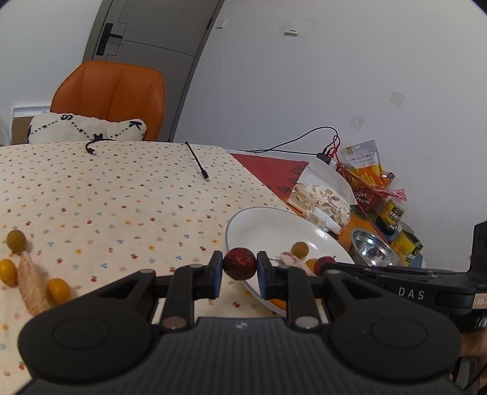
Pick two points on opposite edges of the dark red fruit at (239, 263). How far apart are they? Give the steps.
Actual size ≈ 2.3 cm
Endpoints: (239, 247), (239, 280)
Apparent size = 280 - 247 = 33 px
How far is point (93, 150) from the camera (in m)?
0.363
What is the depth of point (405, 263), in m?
0.409
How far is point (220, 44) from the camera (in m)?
1.329
